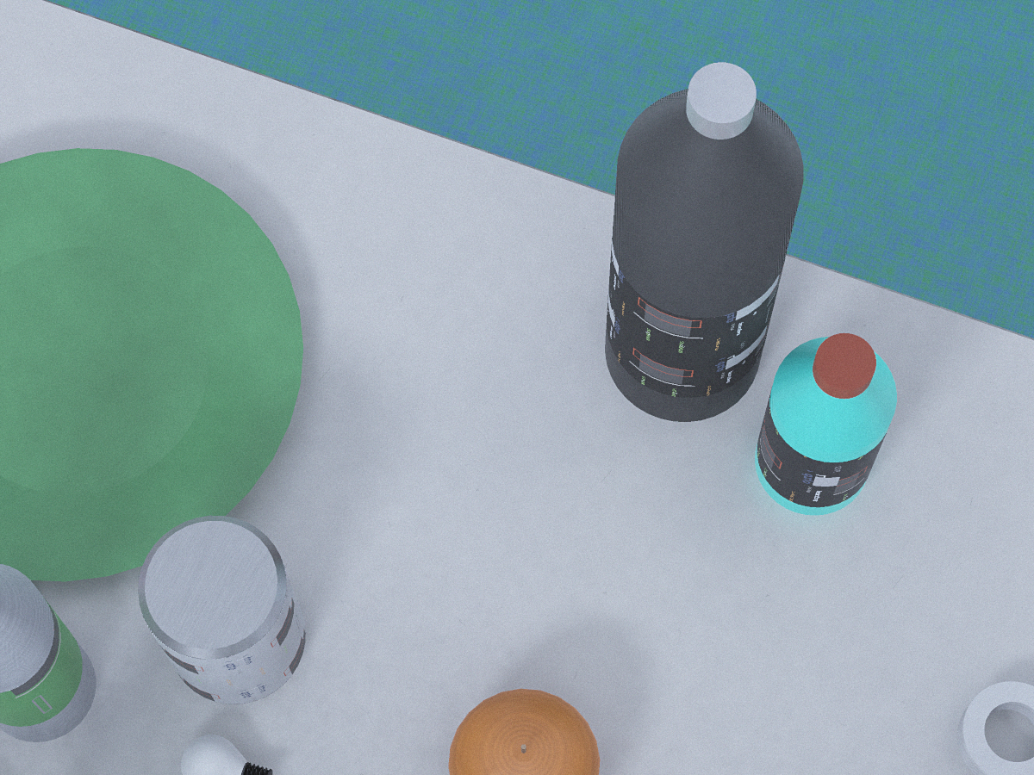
How much distance lies between the bottle at pixel (825,424) and the can at pixel (222,609), point to point, in metres? Return JSON. Answer: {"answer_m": 0.31}
depth check: point (15,260) beyond the can at pixel (222,609)? Return JSON. Answer: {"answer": true}
Is the bottle at pixel (825,424) less than 0.7 m from the camera? Return JSON. Answer: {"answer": false}
Depth to point (946,88), please. In metres, please. Return JSON. Answer: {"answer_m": 2.08}
Say the depth of point (157,612). In metres, please. Return JSON. Answer: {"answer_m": 1.16}
For this image, is the camera closer to point (136,178) or not, when compared with point (682,9)? Return JSON. Answer: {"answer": true}
